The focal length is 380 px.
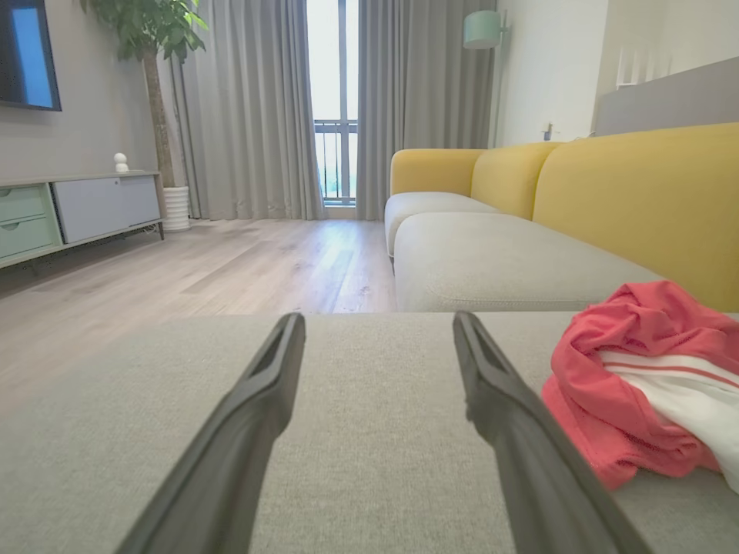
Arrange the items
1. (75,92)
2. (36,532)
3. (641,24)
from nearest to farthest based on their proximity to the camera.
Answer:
(36,532), (641,24), (75,92)

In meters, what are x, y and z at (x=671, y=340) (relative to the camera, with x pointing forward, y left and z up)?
(0.259, -0.218, -0.046)

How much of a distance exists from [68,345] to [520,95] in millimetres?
3056

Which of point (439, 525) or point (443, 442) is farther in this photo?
point (443, 442)

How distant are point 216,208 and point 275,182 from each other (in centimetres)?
66.8

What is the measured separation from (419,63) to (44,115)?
2895 millimetres

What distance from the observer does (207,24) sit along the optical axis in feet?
11.359

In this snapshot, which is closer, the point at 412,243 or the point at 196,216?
the point at 412,243

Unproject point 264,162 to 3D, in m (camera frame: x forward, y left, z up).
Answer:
(3.770, 1.031, 1.126)

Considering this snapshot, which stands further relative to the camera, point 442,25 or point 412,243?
point 442,25

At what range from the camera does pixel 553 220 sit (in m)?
1.496

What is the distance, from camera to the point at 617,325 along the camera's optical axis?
10.45 inches

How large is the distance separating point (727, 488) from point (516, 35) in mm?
3411

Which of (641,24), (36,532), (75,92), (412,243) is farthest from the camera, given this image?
(75,92)

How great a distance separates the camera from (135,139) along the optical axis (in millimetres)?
3056

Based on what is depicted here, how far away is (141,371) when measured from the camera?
383mm

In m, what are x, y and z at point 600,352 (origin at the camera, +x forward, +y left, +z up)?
(0.278, -0.176, -0.057)

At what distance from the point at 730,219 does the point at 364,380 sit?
32.17 inches

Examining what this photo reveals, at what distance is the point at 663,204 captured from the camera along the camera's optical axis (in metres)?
0.880

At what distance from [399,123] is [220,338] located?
3580 mm

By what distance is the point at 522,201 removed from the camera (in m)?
1.789

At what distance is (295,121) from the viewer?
366.6 centimetres

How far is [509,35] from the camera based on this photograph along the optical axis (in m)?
3.041
